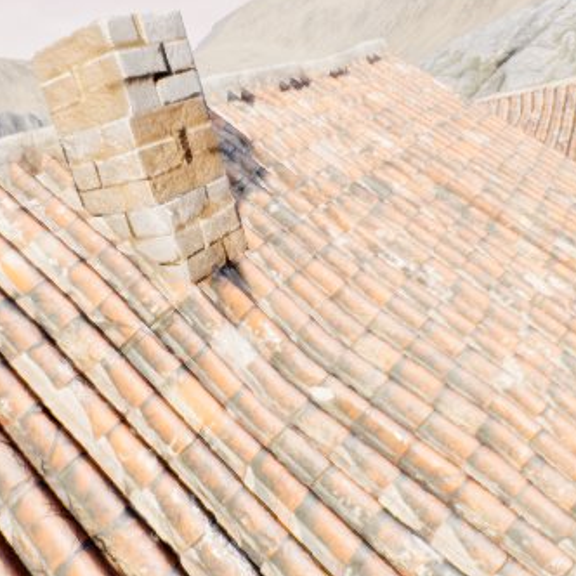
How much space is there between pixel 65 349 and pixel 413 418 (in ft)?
4.92

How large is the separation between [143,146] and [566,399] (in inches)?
96.0

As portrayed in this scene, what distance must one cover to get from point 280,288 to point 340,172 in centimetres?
141

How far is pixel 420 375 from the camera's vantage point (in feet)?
8.97

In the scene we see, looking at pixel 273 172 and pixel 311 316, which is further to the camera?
pixel 273 172

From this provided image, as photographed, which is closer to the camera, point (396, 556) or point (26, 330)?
point (26, 330)

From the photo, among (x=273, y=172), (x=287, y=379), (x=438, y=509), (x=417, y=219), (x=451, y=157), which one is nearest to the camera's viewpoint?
(x=438, y=509)

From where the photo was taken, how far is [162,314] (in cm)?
231

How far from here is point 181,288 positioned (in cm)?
246

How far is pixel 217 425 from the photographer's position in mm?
2082

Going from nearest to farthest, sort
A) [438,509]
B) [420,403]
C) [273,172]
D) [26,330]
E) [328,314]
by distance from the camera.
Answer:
1. [26,330]
2. [438,509]
3. [420,403]
4. [328,314]
5. [273,172]

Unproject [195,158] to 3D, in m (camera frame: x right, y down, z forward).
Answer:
(-0.44, -0.62, 2.54)

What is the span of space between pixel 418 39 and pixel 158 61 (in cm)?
8586

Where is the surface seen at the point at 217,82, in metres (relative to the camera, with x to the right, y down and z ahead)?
(-0.51, -1.49, 3.85)

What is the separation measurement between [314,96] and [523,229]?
6.25 ft

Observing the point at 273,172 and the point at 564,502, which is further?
the point at 273,172

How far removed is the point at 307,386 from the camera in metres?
2.44

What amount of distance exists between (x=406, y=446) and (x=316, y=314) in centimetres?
71

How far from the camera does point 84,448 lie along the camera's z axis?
1.83m

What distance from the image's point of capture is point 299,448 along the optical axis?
2159 millimetres

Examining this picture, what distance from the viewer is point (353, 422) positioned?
242 cm

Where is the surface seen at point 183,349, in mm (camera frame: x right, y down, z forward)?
(-439, 245, 2273)

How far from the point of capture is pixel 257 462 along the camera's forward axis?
6.72 feet
